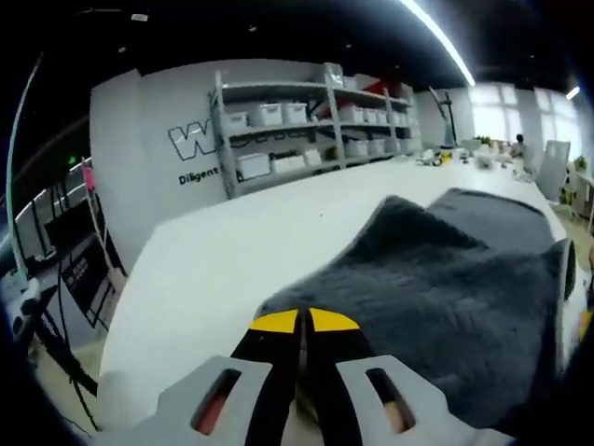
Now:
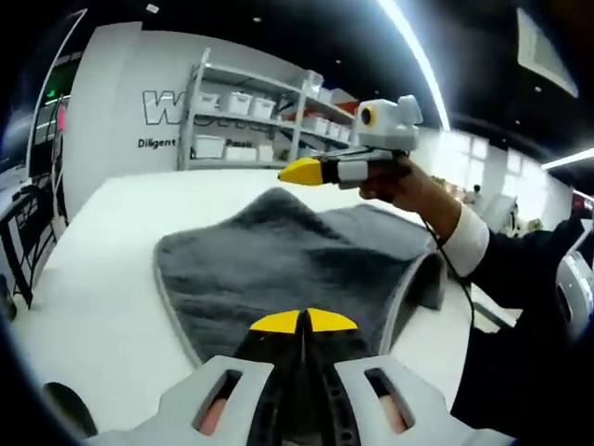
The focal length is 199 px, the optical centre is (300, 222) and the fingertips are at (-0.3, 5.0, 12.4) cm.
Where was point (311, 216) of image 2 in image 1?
[443, 225]
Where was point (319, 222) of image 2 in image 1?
[453, 230]
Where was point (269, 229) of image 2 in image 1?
[398, 255]
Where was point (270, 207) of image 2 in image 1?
[396, 227]
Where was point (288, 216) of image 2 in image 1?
[419, 232]
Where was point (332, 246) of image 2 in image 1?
[481, 260]
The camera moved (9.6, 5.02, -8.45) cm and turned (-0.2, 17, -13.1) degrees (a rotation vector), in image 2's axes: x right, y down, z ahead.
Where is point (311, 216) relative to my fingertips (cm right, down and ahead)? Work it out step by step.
Same point in image 1: (443, 225)
Lens distortion: too large to triangulate
Estimated depth ≈ 34.1 cm
Right of the camera ≈ 2.0 cm
Down from the camera ≈ -1.2 cm
Offset = (right, down, depth) - fingertips = (2.0, -1.2, 34.1) - (-0.3, 5.0, 12.4) = (2.3, -6.2, 21.7) cm
Is that point where the fingertips would close? no
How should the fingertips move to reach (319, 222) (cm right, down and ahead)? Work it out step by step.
Same point in image 1: (453, 230)
Lens distortion: too large to triangulate
Estimated depth ≈ 33.8 cm
Right of the camera = (x - centre x) * depth / focal length = (319 - 300) * 33.8 / 199 = 3.2 cm
Down from the camera = (y - centre y) * depth / focal length = (222 - 222) * 33.8 / 199 = 0.0 cm
Offset = (right, down, depth) - fingertips = (3.2, 0.0, 33.8) - (-0.3, 5.0, 12.4) = (3.5, -5.0, 21.4) cm
Is that point where the fingertips would close? no
